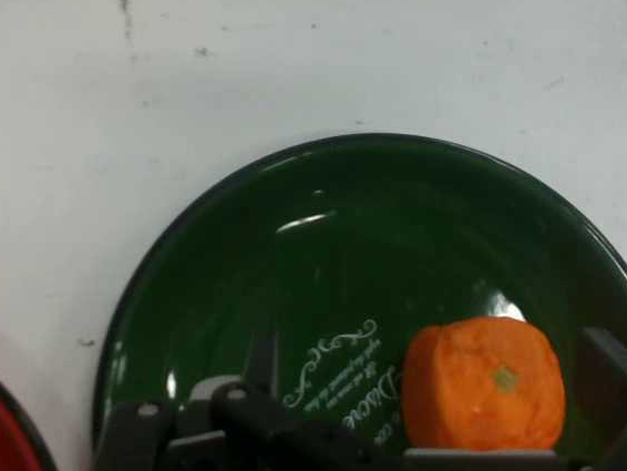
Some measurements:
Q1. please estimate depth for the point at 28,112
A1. about 347 millimetres

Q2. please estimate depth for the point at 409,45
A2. about 351 millimetres

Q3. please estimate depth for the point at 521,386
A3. about 240 millimetres

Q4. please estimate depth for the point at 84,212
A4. about 325 millimetres

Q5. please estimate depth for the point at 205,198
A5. about 289 millimetres

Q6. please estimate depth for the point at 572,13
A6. about 353 millimetres

